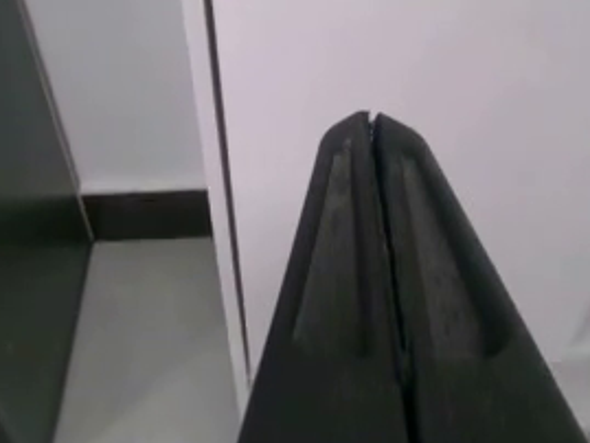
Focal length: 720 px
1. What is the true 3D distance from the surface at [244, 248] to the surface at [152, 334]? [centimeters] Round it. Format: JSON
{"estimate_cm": 36}
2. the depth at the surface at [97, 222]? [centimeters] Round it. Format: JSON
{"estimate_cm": 81}
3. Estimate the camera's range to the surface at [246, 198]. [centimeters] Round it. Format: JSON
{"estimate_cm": 40}
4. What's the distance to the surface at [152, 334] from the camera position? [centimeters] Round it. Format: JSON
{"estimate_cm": 75}
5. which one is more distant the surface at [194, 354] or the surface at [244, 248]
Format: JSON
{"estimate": "surface at [194, 354]"}
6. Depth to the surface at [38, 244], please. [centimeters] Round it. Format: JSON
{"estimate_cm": 65}
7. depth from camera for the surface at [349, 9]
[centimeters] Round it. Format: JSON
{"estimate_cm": 31}
